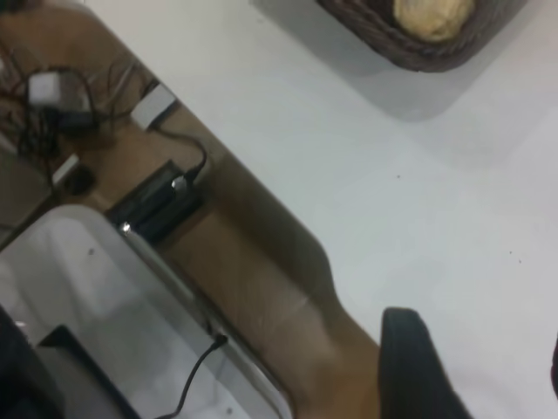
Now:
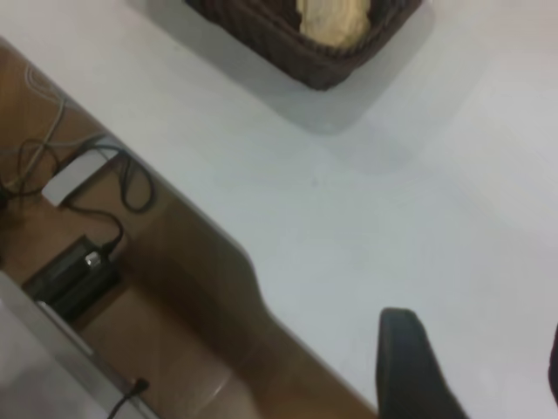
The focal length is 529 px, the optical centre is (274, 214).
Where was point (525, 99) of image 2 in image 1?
out of view
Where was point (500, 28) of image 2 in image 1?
out of view
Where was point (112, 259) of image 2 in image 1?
[196, 183]
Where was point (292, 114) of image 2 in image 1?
[379, 98]
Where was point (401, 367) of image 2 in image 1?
on the gripper
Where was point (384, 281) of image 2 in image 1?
[463, 285]
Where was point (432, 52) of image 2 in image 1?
[544, 25]
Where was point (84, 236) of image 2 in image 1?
[170, 160]
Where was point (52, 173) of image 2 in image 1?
[140, 95]
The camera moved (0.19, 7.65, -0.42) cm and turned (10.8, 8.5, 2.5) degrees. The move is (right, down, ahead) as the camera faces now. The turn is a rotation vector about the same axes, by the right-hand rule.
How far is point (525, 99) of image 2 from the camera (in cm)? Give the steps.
Same point in image 1: out of view, so can't triangulate
Estimated depth ≈ 49.6 cm
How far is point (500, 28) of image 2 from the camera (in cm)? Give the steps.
Same point in image 1: out of view, so can't triangulate
Estimated depth ≈ 52.6 cm
